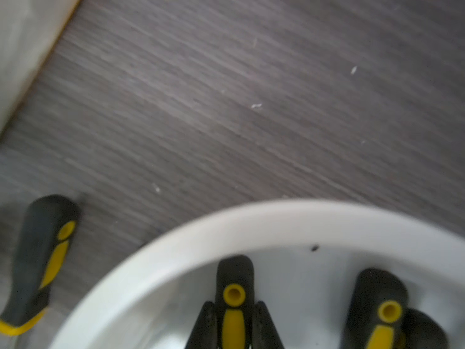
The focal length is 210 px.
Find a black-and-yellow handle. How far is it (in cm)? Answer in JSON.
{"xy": [52, 213], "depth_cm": 8.5}
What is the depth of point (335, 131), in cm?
8.9
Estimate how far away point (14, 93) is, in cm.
8.7
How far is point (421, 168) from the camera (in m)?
0.09
